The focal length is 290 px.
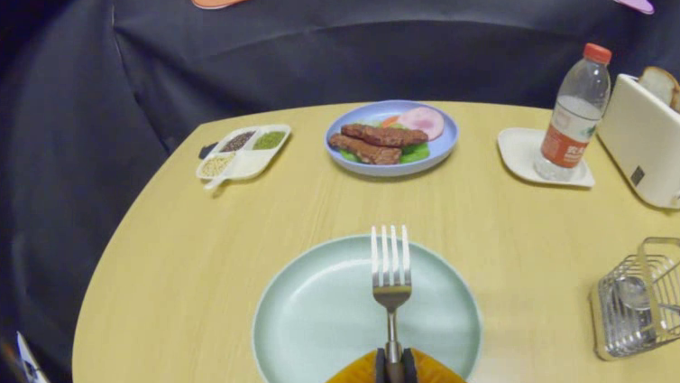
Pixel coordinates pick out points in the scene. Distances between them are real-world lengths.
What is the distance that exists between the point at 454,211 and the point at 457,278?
0.392 ft

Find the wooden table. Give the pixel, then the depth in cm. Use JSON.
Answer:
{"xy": [174, 275], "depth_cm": 33.8}

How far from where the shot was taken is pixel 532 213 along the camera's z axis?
0.299 m

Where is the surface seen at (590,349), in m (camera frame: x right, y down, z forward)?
(0.228, 0.164, 0.153)

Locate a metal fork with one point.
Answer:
(390, 272)

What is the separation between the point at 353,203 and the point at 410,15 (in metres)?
0.500

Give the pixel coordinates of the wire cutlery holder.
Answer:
(647, 298)

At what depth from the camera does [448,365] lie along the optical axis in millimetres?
186

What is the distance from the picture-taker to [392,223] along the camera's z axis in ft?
1.098

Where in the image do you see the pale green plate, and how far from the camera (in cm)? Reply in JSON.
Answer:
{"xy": [305, 321], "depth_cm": 25.1}

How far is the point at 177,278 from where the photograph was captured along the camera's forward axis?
1.094 feet

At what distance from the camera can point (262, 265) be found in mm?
324

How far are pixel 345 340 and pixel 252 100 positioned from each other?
28.46 inches

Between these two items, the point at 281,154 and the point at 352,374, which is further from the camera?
the point at 281,154

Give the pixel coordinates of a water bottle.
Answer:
[580,115]

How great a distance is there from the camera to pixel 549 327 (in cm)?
18.8

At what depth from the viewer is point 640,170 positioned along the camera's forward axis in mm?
245

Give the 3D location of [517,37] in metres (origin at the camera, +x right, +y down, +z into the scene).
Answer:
(0.360, -0.421, 0.472)

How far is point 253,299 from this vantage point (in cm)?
28.8

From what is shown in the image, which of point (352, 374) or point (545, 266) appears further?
point (545, 266)

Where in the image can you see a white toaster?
(659, 144)

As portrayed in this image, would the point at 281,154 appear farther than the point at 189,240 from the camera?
Yes

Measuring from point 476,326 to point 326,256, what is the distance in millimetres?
165
